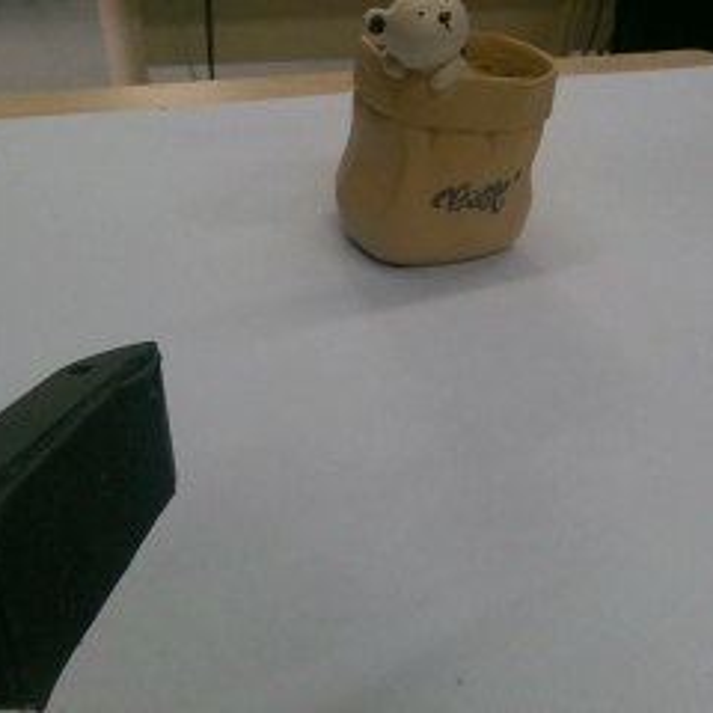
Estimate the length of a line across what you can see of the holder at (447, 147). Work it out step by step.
True size ≈ 7.3 cm
Edges: (351, 120), (536, 151)
Size in the image = √((536 − 351)² + (151 − 120)²) = 188 px
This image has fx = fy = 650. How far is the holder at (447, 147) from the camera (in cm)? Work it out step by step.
Distance = focal length × true size ÷ size in the image = 650 × 7.3 ÷ 188 = 25.2 cm
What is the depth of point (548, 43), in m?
1.790
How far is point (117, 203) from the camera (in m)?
0.279
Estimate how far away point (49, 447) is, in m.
0.065
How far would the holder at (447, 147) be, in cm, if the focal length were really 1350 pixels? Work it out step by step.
Distance = focal length × true size ÷ size in the image = 1350 × 7.3 ÷ 188 = 52.4 cm
